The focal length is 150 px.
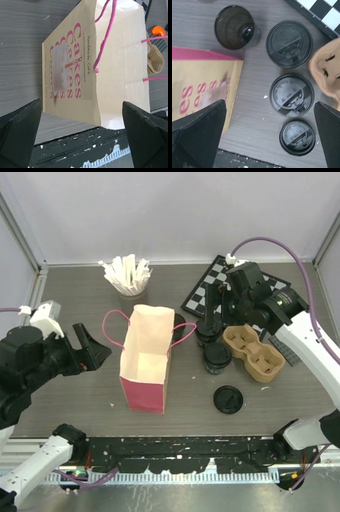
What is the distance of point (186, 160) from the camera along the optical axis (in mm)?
85

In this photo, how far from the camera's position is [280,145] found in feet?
1.374

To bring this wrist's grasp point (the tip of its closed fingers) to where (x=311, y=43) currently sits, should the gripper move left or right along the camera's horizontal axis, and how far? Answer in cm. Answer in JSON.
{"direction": "right", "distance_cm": 8.9}

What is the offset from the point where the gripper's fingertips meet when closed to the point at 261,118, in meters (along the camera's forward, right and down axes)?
(0.277, 0.004, 0.077)

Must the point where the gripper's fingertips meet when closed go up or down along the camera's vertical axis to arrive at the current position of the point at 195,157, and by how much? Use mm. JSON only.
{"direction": "down", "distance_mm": 25}

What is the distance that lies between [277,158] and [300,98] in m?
0.233

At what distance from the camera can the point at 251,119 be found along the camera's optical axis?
1.428 feet

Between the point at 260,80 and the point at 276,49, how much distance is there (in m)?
0.140

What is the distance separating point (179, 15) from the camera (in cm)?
46.1

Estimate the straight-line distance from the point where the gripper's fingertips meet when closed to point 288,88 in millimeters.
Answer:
151

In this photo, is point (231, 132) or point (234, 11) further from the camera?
point (231, 132)

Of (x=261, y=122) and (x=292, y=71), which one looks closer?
(x=292, y=71)

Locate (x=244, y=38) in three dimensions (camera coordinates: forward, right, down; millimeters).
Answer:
(403, -29, -120)

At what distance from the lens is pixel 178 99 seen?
0.214 meters

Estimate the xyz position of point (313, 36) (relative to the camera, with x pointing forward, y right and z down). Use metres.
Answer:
(0.356, 0.140, -0.115)

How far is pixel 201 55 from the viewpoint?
28.4 cm

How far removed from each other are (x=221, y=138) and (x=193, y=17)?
0.363 m

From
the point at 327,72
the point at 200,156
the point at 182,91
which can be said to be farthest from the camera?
the point at 327,72

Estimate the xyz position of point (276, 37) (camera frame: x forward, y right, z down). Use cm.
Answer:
(28.5, 3.9, -8.8)

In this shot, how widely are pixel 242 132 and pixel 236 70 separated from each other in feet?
0.606

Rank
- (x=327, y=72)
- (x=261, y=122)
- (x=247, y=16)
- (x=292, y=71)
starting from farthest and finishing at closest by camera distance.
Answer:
(x=261, y=122) → (x=292, y=71) → (x=247, y=16) → (x=327, y=72)

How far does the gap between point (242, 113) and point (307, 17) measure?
11.95 inches

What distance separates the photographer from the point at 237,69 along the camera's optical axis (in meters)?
0.396

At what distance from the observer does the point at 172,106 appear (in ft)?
0.674

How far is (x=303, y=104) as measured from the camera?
281 millimetres

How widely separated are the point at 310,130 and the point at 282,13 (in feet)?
0.992
